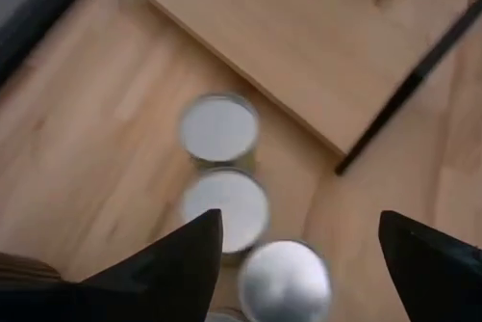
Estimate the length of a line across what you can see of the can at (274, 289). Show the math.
Physical size ≈ 6.6 cm
Opposite edges: (239, 289), (330, 289)
Size in the image = 330 - 239 = 91 px
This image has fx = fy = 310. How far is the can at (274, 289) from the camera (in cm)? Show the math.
Distance from the camera = focal length × physical size / size in the image = 310 × 6.6 / 91 = 22.5 cm
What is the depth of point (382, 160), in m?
0.382
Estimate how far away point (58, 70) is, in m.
0.366
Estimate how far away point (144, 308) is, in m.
0.055
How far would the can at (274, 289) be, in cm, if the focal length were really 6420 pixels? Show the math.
Distance from the camera = focal length × physical size / size in the image = 6420 × 6.6 / 91 = 465.6 cm
